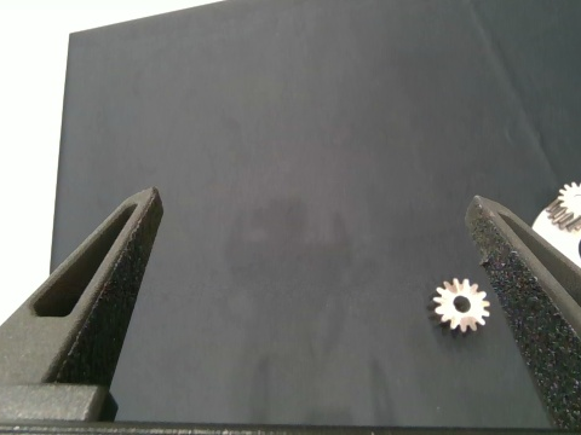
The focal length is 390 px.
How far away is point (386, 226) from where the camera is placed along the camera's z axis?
0.44 metres

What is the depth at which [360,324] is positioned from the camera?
40.0 centimetres

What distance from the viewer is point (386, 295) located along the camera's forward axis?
1.347 feet

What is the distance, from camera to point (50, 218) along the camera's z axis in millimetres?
465

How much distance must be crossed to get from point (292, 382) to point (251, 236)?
0.16 m

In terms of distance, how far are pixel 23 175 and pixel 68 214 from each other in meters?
0.09

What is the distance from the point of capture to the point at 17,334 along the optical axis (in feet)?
0.23

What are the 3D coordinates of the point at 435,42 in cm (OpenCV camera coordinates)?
(20.1, -24.3, 54.7)

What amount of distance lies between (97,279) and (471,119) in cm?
50.8

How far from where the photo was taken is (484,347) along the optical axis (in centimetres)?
38.3

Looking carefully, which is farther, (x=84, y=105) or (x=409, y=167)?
(x=84, y=105)

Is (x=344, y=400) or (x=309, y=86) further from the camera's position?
(x=309, y=86)

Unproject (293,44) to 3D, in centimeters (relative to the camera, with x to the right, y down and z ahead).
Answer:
(0.4, -24.9, 56.0)

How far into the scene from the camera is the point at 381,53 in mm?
544

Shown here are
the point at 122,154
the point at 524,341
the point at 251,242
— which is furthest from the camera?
the point at 122,154

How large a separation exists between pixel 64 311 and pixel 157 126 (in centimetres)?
47.2

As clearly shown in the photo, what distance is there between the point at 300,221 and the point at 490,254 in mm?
340

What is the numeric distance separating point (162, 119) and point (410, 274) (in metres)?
0.37

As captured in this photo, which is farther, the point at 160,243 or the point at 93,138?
the point at 93,138

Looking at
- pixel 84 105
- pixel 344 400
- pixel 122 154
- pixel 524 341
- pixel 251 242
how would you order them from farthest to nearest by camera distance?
pixel 84 105, pixel 122 154, pixel 251 242, pixel 344 400, pixel 524 341

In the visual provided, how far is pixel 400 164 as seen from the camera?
1.549 ft

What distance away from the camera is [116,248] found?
0.09m

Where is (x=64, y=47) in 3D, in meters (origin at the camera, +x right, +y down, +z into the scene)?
(-0.344, -0.259, 0.585)
